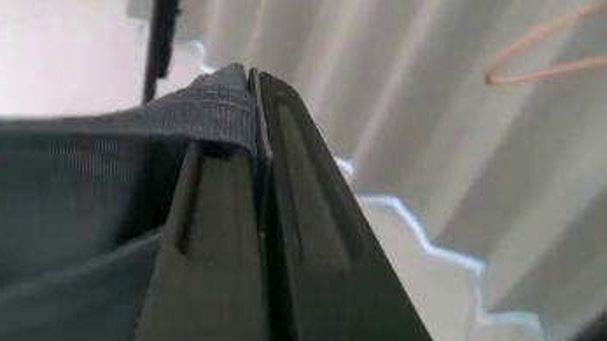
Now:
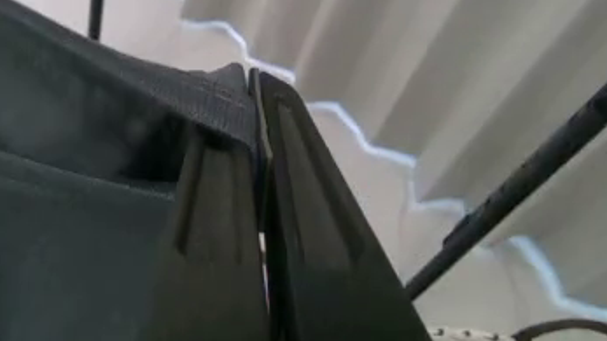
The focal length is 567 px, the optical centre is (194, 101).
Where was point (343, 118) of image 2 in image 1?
[402, 213]
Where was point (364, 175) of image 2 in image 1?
[424, 277]
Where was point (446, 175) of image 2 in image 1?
[520, 285]
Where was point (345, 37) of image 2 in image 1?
[405, 130]
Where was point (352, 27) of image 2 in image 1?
[413, 120]
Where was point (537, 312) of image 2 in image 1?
out of view
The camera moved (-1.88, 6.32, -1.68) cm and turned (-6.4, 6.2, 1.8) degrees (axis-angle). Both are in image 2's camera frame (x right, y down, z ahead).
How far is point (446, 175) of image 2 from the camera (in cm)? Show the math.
In image 1: (520, 285)
Lens distortion: too large to triangulate
Estimated depth: about 133.2 cm
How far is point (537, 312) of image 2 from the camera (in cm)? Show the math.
In image 1: out of view, so can't triangulate
Estimated depth: about 125.9 cm
